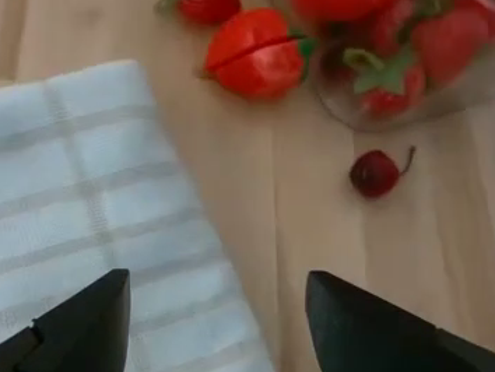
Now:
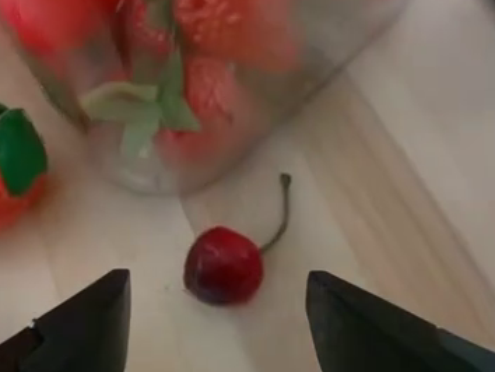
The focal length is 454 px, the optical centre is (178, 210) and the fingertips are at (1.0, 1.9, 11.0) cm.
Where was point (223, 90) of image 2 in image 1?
[419, 83]
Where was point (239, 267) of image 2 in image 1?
[380, 179]
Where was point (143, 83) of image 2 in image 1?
[379, 59]
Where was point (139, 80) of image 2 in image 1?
[378, 56]
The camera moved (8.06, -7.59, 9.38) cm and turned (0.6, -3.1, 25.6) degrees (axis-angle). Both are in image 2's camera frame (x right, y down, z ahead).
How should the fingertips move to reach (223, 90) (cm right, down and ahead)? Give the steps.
In image 1: (419, 83)
Lens distortion: small
Without the rotation = (419, 83) rotated by (-0.6, 3.1, -25.6) degrees = (369, -14)
Parallax in x = 369 - 223 = 146 px
Pixels from centre = 369 - 178 = 191 px
Depth = (focal length * move right - pixels from centre * move ahead) / parallax = (454 * 8.06 - 191 * 9.38) / 146 = (3659.24 - 1791.58) / 146 = 1867.66 / 146 = 12.8 cm
Right of the camera = (x - centre x) * depth / focal length = (223 - 178) * 12.8 / 454 = 1.3 cm
Down from the camera = (y - centre y) * depth / focal length = (90 - 210) * 12.8 / 454 = -3.4 cm
Offset = (right, down, depth) - fingertips = (1.3, -3.4, 12.8) - (1.0, 1.9, 11.0) = (0.3, -5.3, 1.8) cm
Between the fingers? no
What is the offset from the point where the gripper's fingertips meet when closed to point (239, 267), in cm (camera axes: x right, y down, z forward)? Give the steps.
In image 1: (380, 179)
Lens distortion: small
Without the rotation = (380, 179) rotated by (-0.6, 3.1, -25.6) degrees = (376, 91)
Parallax in y = 91 - 267 = -176 px
Pixels from centre = 91 - 210 = -119 px
Depth = (focal length * move down - pixels from centre * move ahead) / parallax = (454 * (-7.59) - (-119) * 9.38) / (-176) = (-3445.86 - (-1116.22)) / (-176) = -2329.64 / (-176) = 13.2 cm
Right of the camera = (x - centre x) * depth / focal length = (239 - 178) * 13.2 / 454 = 1.8 cm
Down from the camera = (y - centre y) * depth / focal length = (267 - 210) * 13.2 / 454 = 1.7 cm
Offset = (right, down, depth) - fingertips = (1.8, 1.7, 13.2) - (1.0, 1.9, 11.0) = (0.8, -0.2, 2.2) cm
Between the fingers? no
